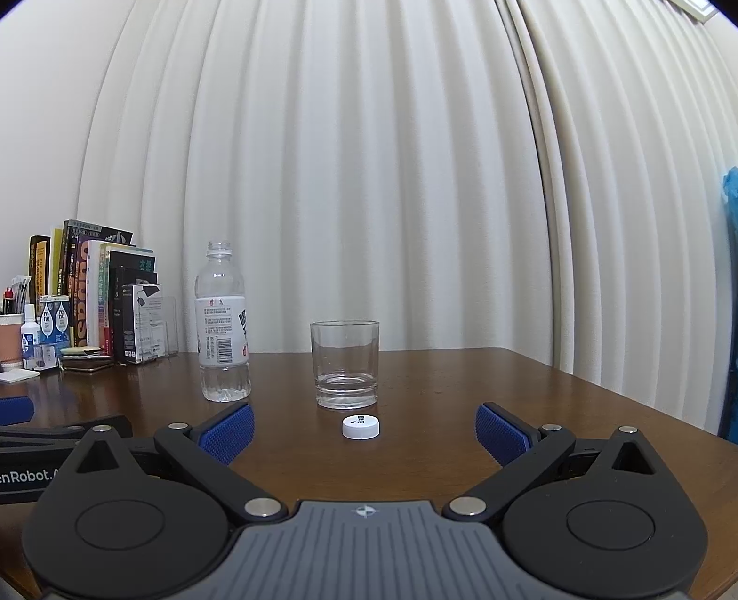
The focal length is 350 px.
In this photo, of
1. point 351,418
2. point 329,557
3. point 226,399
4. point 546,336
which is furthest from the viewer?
point 546,336

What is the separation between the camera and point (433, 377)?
461 mm

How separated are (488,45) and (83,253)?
1103mm

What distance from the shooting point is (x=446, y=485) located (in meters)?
0.179

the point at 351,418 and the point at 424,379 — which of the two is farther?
the point at 424,379

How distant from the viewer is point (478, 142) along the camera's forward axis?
0.742m

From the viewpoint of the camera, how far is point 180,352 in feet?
2.319

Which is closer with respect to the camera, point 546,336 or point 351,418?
point 351,418

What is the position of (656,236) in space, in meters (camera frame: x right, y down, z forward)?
(0.778, -0.190, 0.708)

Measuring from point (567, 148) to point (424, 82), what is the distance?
379 millimetres

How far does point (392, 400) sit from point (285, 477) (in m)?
0.187

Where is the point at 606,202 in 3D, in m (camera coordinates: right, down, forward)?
(0.580, -0.250, 0.698)

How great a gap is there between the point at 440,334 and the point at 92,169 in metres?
1.075

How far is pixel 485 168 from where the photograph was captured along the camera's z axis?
2.437ft

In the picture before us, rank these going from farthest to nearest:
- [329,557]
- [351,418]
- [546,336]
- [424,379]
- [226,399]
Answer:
[546,336] → [424,379] → [226,399] → [351,418] → [329,557]

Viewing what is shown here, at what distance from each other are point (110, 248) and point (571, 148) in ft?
3.348

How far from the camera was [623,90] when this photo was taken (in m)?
0.713

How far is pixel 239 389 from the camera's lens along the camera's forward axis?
0.360 meters

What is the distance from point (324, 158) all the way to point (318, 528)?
2.632 feet

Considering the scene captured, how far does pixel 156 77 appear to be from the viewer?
0.741 meters

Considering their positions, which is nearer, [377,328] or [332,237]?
[377,328]

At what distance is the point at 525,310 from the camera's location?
0.749 m

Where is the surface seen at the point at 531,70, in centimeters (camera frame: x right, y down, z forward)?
(42.3, -61.4, 71.0)
